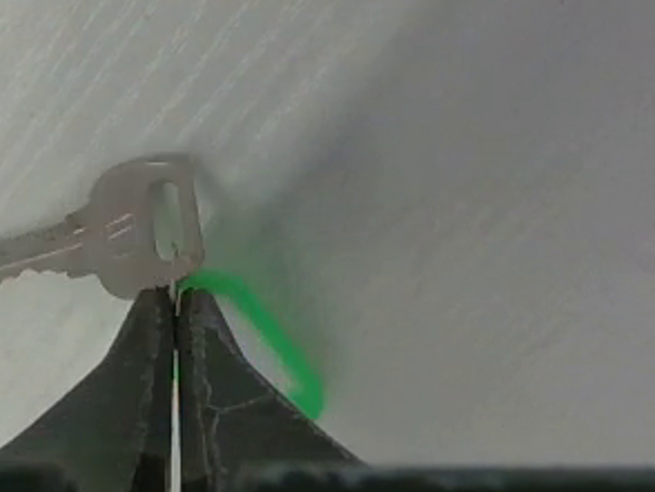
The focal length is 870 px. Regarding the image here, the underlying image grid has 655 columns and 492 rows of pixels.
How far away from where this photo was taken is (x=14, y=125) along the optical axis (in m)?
0.149

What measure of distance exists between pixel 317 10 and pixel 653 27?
2.25 inches

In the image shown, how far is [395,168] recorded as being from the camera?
0.160m

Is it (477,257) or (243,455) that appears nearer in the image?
(243,455)

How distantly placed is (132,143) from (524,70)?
70mm

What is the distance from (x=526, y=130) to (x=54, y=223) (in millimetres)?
87

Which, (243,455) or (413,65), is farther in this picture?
(413,65)

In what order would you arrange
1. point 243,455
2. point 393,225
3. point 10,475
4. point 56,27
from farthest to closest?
1. point 393,225
2. point 56,27
3. point 243,455
4. point 10,475

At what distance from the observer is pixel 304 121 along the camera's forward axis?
155mm

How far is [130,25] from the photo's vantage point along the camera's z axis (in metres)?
0.145

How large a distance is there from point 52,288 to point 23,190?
20 mm

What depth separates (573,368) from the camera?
180 millimetres

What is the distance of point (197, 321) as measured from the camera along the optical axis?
12.3cm

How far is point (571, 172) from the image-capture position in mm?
165

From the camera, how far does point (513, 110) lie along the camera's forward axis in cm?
15.9

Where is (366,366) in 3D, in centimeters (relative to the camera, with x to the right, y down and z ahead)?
(0.7, 2.4, 17.6)

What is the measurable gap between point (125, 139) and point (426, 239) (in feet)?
0.192

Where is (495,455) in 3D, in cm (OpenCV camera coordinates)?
(3.3, 4.3, 18.7)

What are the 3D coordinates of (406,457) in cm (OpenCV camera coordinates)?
(1.5, 4.3, 18.5)

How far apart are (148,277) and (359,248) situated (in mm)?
40

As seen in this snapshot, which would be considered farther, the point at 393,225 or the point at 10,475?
the point at 393,225

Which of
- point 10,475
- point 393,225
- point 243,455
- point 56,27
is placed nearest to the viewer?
point 10,475

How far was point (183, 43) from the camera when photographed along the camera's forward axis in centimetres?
14.7
